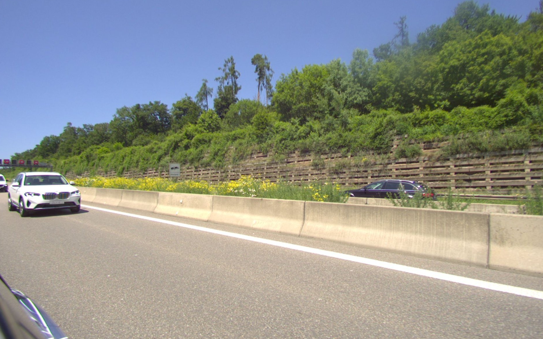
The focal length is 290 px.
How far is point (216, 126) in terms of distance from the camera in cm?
6177

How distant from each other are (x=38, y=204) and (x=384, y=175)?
26.5 metres

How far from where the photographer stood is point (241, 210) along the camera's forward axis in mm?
8153

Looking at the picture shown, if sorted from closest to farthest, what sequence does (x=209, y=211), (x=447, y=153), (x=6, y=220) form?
(x=209, y=211), (x=6, y=220), (x=447, y=153)

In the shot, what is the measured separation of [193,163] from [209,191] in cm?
4089

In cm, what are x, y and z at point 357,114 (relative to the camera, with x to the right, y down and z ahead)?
(971, -606, 3284)

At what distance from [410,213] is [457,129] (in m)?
24.6

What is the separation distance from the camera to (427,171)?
1019 inches

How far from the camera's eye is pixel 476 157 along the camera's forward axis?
2404cm

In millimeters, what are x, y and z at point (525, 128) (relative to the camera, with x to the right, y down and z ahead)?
(19357, -3074, 22265)

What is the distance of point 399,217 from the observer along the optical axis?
5.43 m

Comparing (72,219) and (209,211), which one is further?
(72,219)

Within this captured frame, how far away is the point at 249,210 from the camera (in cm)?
796

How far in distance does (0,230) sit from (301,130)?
103 ft

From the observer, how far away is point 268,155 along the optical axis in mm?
39490

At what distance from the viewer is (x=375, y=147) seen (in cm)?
2962

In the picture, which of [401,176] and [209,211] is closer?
[209,211]

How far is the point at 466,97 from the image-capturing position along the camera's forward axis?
29222 millimetres

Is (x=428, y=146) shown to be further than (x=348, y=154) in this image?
No

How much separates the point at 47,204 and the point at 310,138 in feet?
91.3

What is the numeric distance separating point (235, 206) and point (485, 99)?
30565 mm

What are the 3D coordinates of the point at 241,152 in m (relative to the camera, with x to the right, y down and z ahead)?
(-4.50, -2.45, 42.92)

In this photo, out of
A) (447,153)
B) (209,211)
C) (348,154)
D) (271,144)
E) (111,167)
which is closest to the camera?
(209,211)
